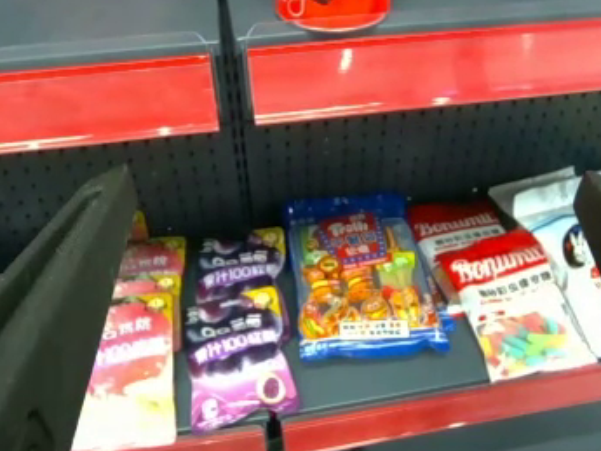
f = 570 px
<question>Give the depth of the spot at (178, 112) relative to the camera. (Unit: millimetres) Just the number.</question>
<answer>292</answer>
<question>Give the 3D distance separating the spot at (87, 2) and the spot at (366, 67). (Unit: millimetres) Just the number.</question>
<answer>173</answer>
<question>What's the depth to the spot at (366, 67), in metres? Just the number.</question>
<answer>0.293</answer>
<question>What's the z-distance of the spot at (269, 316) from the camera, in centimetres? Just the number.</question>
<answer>65.2</answer>
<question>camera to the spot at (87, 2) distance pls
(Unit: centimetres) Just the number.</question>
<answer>33.5</answer>
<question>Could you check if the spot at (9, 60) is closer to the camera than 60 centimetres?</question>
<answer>Yes</answer>
